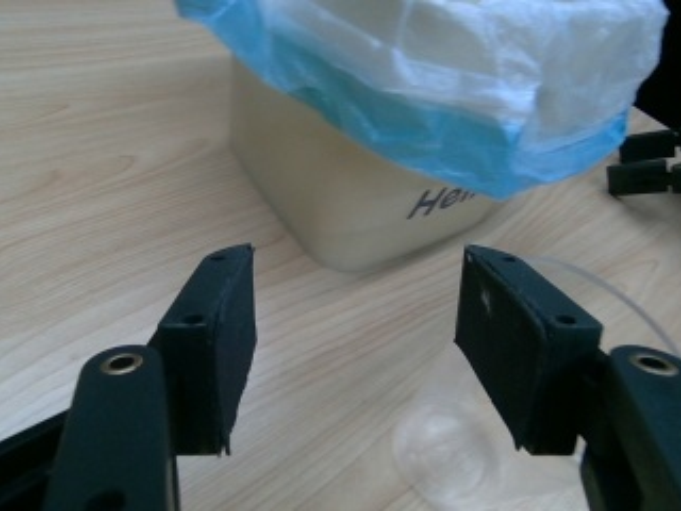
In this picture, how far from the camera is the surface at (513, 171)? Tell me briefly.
Maybe 16.6 cm.

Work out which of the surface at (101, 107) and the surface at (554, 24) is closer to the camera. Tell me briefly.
It looks like the surface at (554, 24) is nearer.

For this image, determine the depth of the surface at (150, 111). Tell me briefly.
30.4 cm.

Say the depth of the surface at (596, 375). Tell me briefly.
Maybe 7.4 cm.

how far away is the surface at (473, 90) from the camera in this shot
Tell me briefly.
That's 15.3 cm.

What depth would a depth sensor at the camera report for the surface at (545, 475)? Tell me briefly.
Looks like 21.0 cm.

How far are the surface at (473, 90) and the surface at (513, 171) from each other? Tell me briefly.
Straight line: 3.2 cm.

